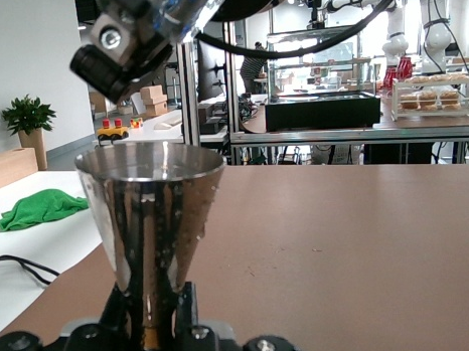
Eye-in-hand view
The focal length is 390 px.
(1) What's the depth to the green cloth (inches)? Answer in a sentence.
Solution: The camera is 37.0 in from the green cloth.
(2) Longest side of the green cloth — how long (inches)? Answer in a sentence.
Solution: It measures roughly 7.1 in.
